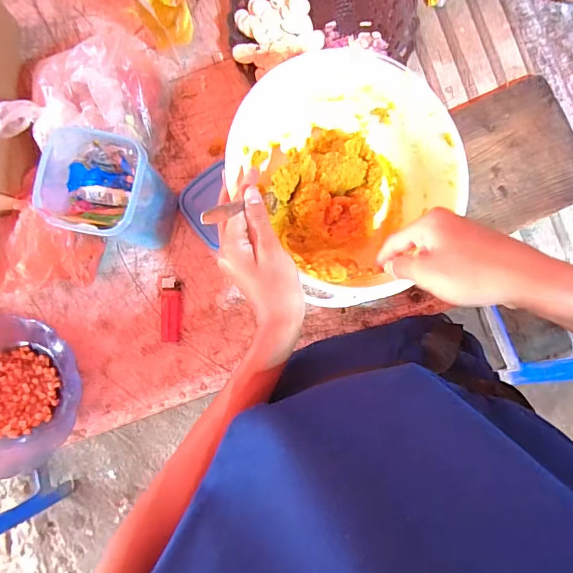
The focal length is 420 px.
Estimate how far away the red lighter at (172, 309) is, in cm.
53.4
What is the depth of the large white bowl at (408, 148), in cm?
46.3
